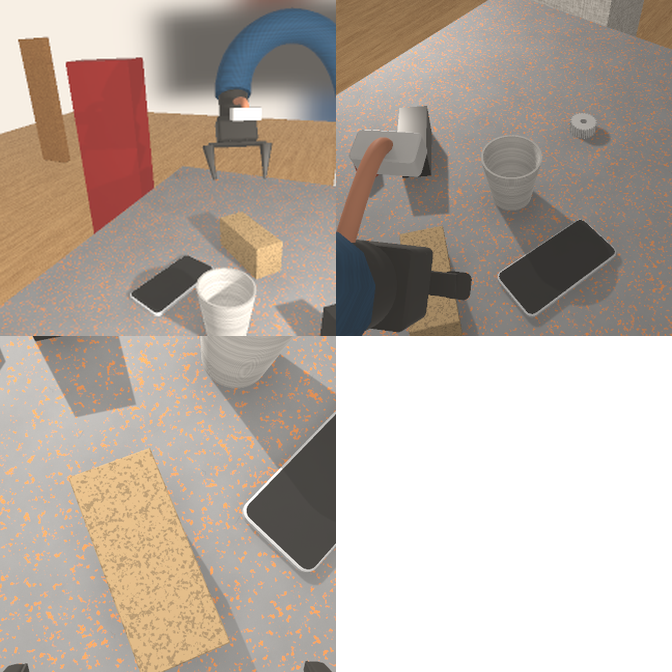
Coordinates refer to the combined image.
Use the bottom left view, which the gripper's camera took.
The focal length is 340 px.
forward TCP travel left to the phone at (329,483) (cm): 19.0
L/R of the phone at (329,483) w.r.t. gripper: right
